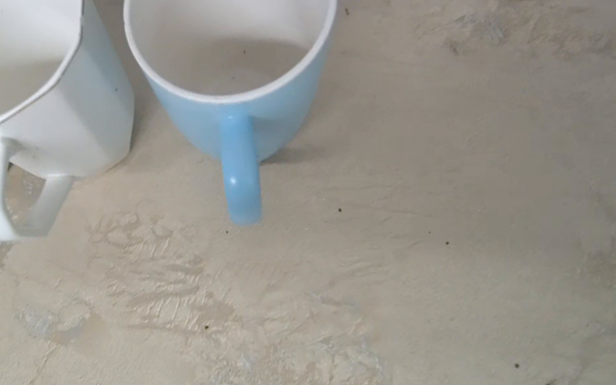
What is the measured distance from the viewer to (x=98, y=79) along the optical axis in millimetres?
176

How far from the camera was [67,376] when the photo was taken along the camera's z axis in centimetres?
22.2

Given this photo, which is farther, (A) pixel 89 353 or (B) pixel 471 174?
(B) pixel 471 174

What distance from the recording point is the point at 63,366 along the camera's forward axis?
22.3cm

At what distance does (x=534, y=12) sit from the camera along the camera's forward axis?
299mm

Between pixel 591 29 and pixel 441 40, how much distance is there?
0.076 meters

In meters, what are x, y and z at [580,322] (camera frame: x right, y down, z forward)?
(0.121, 0.057, 0.256)

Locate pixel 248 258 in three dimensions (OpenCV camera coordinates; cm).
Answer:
(-3.5, 3.4, 24.8)

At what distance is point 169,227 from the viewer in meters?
0.249

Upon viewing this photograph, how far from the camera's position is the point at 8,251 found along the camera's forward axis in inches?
9.29

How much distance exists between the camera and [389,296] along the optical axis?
9.87 inches

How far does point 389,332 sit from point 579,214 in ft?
0.359

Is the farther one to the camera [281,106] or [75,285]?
[75,285]

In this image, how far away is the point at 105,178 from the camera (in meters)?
0.253

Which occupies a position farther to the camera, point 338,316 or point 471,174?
point 471,174

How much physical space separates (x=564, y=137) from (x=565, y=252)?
0.058 m

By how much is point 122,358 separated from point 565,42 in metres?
0.294

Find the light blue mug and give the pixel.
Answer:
(232, 69)
